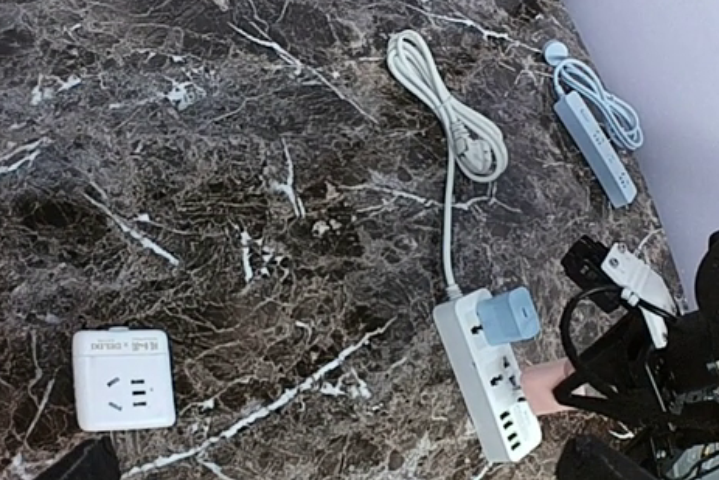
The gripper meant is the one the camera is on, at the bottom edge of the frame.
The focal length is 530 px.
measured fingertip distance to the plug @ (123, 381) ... 22 centimeters
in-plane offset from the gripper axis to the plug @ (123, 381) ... 12 centimeters left, 12 centimeters down
